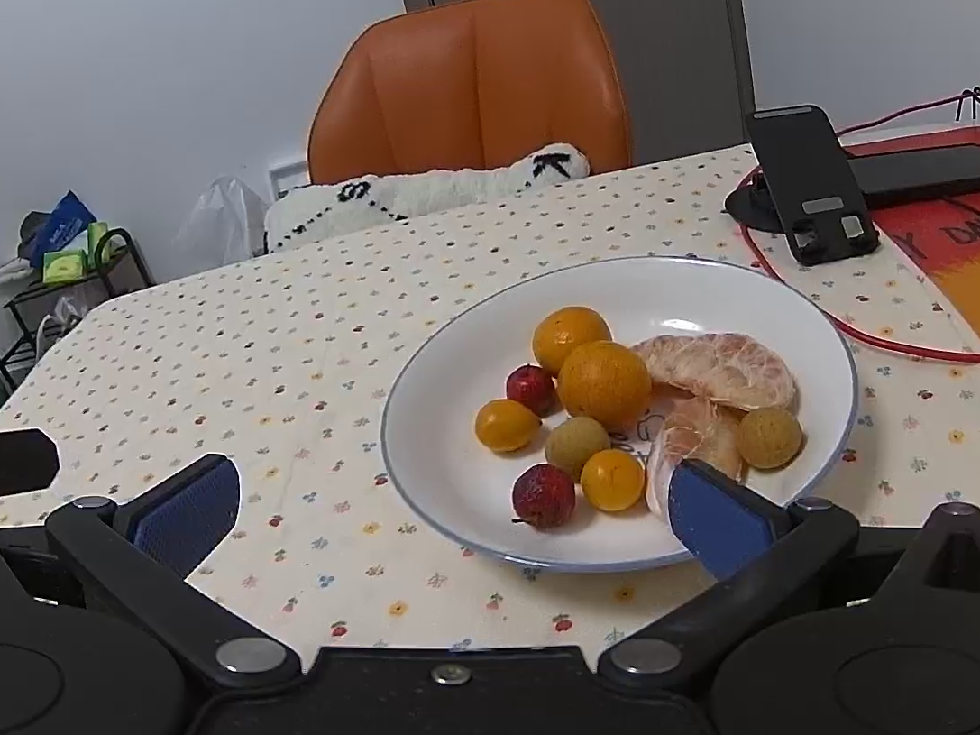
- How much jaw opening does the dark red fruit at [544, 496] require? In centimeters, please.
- Roughly 2.5 centimeters.
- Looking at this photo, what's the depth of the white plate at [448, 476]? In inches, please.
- The depth is 11.3 inches.
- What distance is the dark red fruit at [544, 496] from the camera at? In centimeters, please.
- It's roughly 24.9 centimeters from the lens.
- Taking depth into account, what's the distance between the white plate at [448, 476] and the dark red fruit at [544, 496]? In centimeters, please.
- Around 5.2 centimeters.
